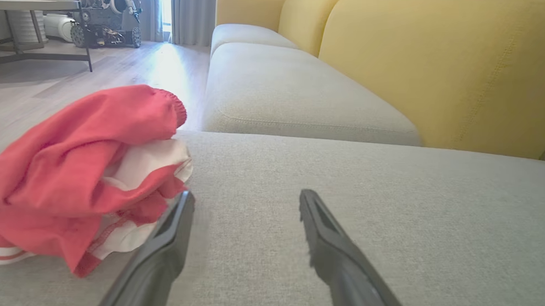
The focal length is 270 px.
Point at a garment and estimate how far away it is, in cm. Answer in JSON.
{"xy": [82, 177], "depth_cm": 16.2}
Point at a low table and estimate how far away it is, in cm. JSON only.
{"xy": [3, 7], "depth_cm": 145.4}
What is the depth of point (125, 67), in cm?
220.8
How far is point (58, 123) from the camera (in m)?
0.177
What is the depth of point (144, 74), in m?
2.073
